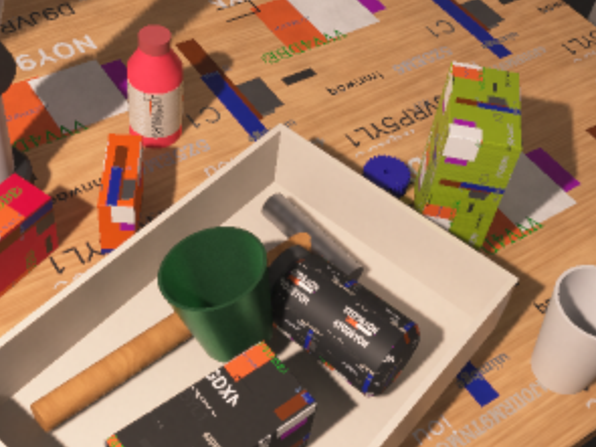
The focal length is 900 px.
Q: Judging by depth only, is the gear near (x=388, y=174) nearer to the viewer than the hammer near (x=172, y=328)? (yes/no)
A: no
Q: Give me the direct distance from the spot at pixel (x=590, y=352) to the hammer near (x=172, y=328). Give it in inches. No need to be exact. Tell me briefly.
A: Around 13 inches.
Q: For the log: distance between the spot at pixel (x=435, y=245) and the gear near (x=388, y=174) in inches? No need to be exact. Tell me briefly.
A: That's roughly 5 inches.
Q: Hey, which is nearer the camera, the spot at pixel (x=199, y=389) or the bottle near (x=154, y=90)? Tell me briefly.
A: The spot at pixel (x=199, y=389), I think.
Q: what is distance of the spot at pixel (x=459, y=193) to the camera
Give it in inches. No need to be exact. Tell me briefly.
A: Approximately 31 inches.
Q: How far into the scene is the spot at pixel (x=435, y=245), counting from the camera in inches? No need to be exact. Tell me briefly.
A: Approximately 31 inches.
Q: Would you say the spot at pixel (x=251, y=219) is behind the spot at pixel (x=263, y=286), depth-wise, from the camera's view? (yes/no)
A: yes
